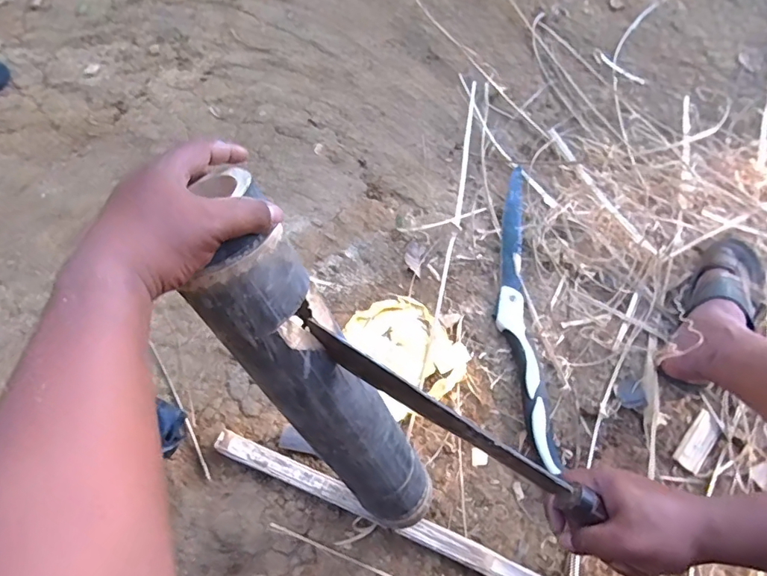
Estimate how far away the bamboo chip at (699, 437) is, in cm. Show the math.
Opposite edges: (712, 416), (683, 468)
True size ≈ 8.6 cm
Size in the image = √((712 - 683)² + (468 - 416)²) = 60 px
Focal length ≈ 500 px
Depth = focal length × true size / size in the image = 500 × 8.6 / 60 = 71.7 cm
